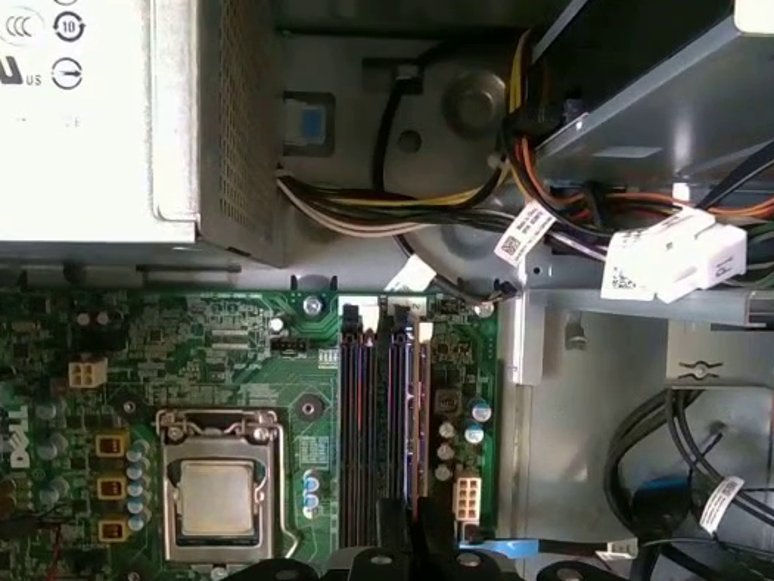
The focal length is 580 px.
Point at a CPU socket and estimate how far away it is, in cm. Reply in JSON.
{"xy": [223, 453], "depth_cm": 24.3}
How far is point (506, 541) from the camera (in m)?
0.240
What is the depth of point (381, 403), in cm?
24.2
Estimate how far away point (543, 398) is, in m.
0.268
